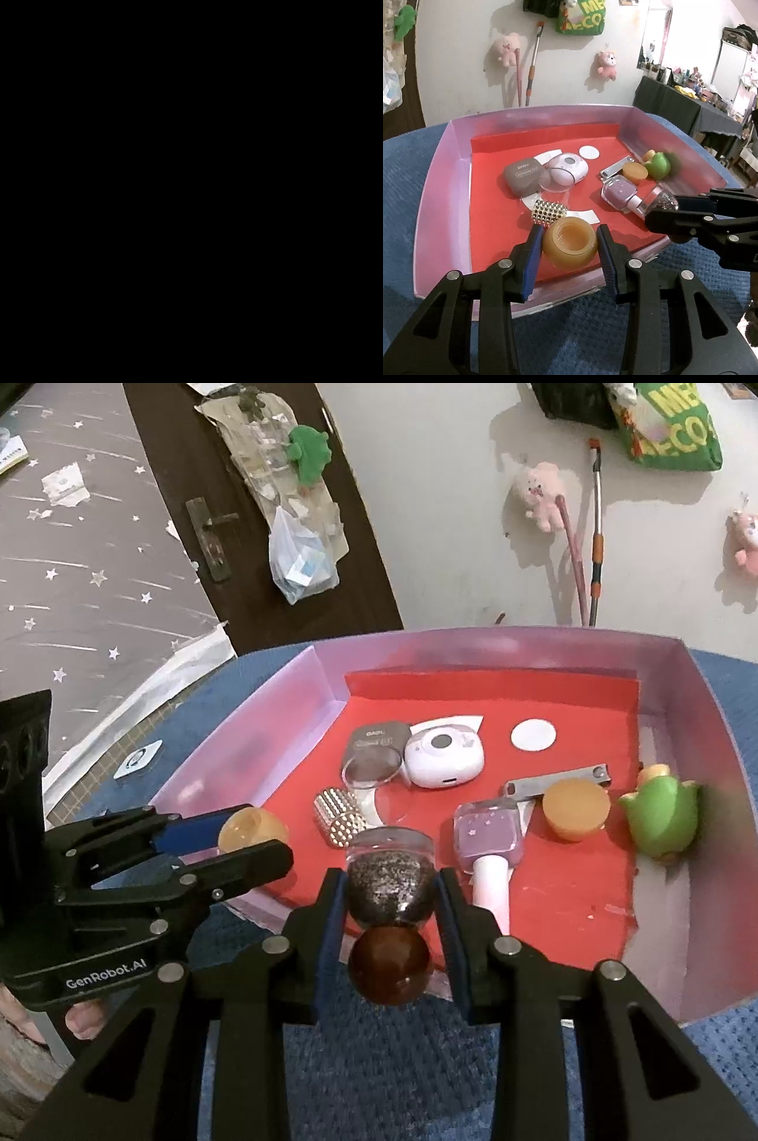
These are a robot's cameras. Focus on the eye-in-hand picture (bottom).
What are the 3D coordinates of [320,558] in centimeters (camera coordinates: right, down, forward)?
(-17.0, -58.8, 89.8)

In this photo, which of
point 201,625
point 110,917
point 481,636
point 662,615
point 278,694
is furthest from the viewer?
point 662,615

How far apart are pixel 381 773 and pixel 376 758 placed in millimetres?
11

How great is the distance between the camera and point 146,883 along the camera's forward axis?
24.4cm

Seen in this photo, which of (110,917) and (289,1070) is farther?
(289,1070)

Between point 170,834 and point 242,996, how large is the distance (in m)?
0.127

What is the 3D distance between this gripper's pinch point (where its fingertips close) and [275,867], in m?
0.054

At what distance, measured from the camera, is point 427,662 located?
0.283 metres

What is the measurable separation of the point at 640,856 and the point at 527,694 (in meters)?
0.148

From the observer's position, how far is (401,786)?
0.780ft

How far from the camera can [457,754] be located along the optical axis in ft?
0.707

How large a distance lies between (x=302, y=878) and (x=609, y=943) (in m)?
0.170

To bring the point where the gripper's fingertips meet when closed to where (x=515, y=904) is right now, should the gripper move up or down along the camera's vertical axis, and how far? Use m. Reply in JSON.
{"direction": "down", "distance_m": 0.021}

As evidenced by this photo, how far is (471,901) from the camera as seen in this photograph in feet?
0.533

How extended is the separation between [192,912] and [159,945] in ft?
0.074

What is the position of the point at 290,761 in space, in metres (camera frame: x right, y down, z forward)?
(-0.077, -0.001, 0.305)

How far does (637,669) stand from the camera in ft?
0.638

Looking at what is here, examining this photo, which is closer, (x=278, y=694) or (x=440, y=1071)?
(x=440, y=1071)

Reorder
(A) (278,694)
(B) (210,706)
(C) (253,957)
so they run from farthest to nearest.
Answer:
(B) (210,706), (A) (278,694), (C) (253,957)

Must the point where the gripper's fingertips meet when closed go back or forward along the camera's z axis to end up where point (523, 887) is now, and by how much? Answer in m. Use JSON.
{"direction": "forward", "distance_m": 0.030}

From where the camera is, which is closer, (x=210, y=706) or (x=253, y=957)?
(x=253, y=957)

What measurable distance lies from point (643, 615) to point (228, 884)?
4.465 ft

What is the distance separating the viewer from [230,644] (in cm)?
79.2

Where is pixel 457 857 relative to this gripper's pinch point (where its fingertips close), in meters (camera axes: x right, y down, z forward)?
(0.034, 0.000, 0.042)

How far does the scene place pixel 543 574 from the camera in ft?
3.461

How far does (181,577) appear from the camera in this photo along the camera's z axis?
2.134 ft

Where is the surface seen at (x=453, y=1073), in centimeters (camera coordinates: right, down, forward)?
(3.0, 12.6, 10.3)
